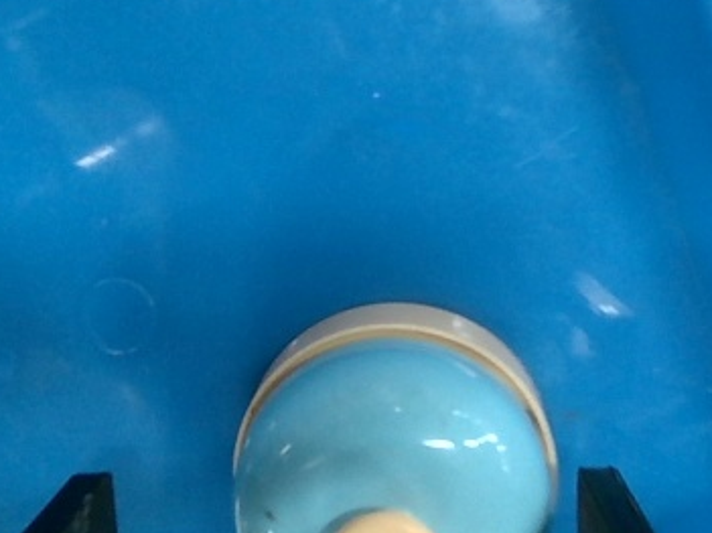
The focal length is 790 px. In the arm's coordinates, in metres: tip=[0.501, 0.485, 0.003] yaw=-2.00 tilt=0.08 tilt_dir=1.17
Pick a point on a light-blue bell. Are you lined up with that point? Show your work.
Light-blue bell: at (396, 503)
Spot straight below the gripper: (346, 485)
Error right in the image ~ 0.012 m
Error up in the image ~ 0.011 m (as if seen from straight overhead; perspective puts the point's pixel below the landing spot)
Image right, in the arm's axes = (cos(yaw), sin(yaw)) = (cos(-2.00), sin(-2.00)) = (-0.416, -0.909)
Image up, in the arm's axes = (-sin(yaw), cos(yaw)) = (0.909, -0.416)
Move = error right * image right + error up * image up = 0.012 * (-0.416, -0.909) + 0.011 * (0.909, -0.416) = (0.005, -0.015) m
New position = tip + move = (0.501, 0.485) + (0.005, -0.015) = (0.506, 0.470) m
Distance to move = sqrt(0.005**2 + (-0.015)**2) = 0.016 m
Lined up (within 0.02 m)? 0.016 < 0.02, so yes
